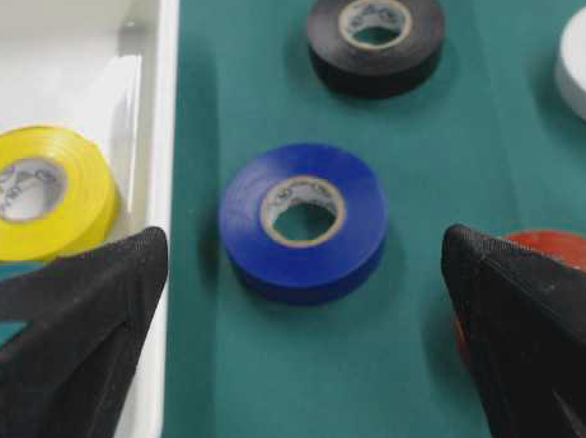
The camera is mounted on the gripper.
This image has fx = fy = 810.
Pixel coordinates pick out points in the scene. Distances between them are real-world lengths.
The direct distance between point (420, 141) and point (186, 93) works out to 125 millimeters.
The picture puts point (420, 141) at a depth of 396 millimeters.
Subtracting the depth of point (223, 433) from that of point (459, 90) gives 84 millimeters.
Of the pair point (571, 368) and point (186, 93), the one farther out is point (186, 93).
The estimated depth of point (197, 417) from the camera is 331 millimeters.
The estimated depth of point (26, 359) from the camera is 105 millimeters.
Point (223, 433) lies at a distance from point (197, 417) of about 13 millimeters.
The 3D distance between point (571, 368) and point (26, 359) comes to 69 millimeters.
